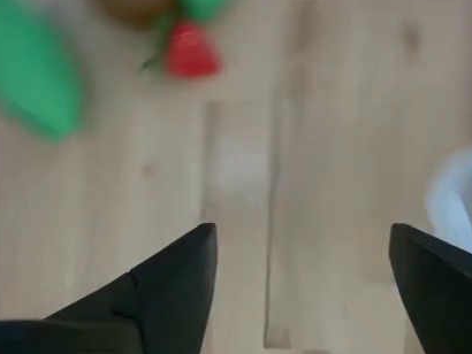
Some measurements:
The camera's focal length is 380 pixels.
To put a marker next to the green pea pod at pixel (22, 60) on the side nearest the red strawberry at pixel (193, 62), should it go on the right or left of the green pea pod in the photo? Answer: right
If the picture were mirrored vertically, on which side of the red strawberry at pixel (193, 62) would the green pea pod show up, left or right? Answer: left
